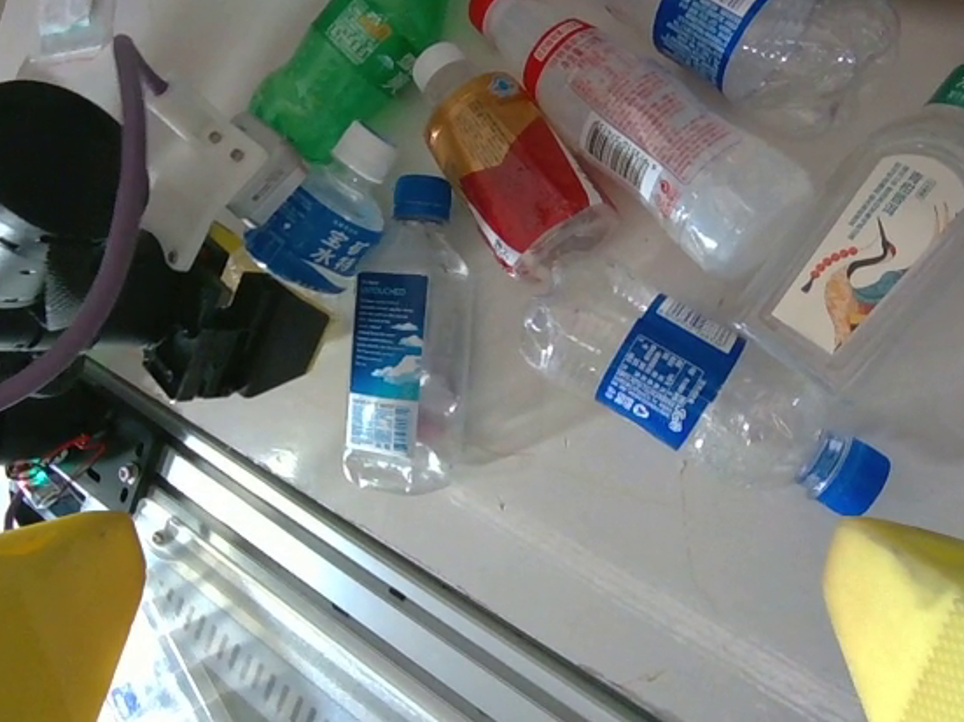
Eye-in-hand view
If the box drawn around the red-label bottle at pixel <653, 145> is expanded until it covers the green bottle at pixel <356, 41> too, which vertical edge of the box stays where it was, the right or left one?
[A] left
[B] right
B
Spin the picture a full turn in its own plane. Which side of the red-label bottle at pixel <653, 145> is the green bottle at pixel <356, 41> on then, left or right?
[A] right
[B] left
B
